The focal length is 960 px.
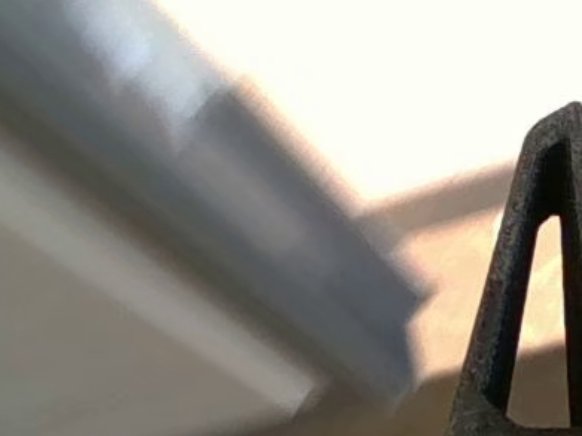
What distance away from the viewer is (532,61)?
54.3 cm

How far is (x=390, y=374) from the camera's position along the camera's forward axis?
1.671 feet

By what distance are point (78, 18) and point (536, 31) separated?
11.92 inches

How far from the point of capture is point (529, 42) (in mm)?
551

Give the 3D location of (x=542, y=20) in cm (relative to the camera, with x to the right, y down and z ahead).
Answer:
(14.8, -11.9, 55.5)

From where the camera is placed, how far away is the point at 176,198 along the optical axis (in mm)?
380

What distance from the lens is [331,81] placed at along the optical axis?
0.614m

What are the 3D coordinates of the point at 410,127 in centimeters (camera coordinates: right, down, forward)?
(6.9, -5.4, 56.3)

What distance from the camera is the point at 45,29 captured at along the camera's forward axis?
1.076 ft

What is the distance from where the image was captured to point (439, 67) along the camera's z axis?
57.6 centimetres

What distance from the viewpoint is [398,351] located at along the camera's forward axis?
20.26 inches
